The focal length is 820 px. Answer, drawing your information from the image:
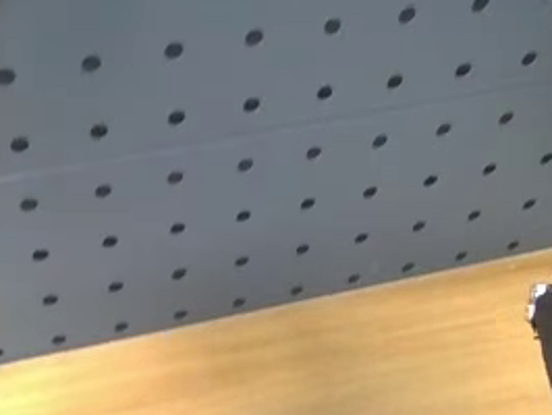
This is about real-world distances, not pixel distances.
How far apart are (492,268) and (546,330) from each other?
0.245m

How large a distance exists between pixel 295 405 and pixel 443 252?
0.284 ft

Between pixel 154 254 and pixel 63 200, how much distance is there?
1.62 inches

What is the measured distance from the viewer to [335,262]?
316 mm

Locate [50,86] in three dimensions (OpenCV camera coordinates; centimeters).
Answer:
(-6.4, -3.4, 22.7)

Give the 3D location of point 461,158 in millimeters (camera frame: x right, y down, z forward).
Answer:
(64, -17, 296)

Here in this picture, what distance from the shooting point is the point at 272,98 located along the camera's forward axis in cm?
25.1

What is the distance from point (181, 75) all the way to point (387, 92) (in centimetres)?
6.8

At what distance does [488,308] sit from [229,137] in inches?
5.56

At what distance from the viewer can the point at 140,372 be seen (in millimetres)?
305

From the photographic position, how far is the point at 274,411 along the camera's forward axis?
0.980 feet

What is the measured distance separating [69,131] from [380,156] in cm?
10.6

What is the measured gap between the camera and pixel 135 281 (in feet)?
0.959

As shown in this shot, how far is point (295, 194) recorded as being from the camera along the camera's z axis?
0.930ft

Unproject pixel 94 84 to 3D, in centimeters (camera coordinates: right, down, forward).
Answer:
(-5.2, -3.5, 23.0)

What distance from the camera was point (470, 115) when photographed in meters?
0.282

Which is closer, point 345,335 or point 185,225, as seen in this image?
point 185,225

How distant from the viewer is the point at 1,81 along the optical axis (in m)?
0.221

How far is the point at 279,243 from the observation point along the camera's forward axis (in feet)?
0.978
